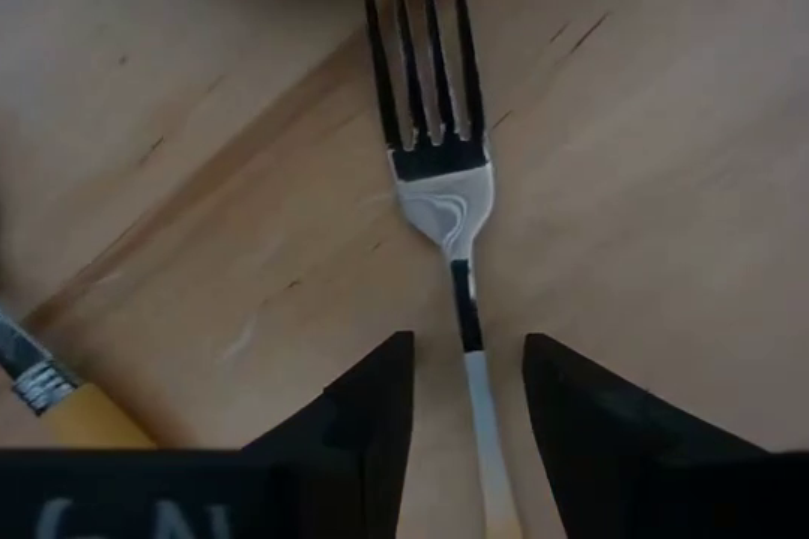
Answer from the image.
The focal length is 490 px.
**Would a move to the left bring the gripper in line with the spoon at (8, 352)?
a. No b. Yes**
b.

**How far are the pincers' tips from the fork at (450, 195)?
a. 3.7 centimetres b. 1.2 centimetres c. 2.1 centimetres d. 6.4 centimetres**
a.

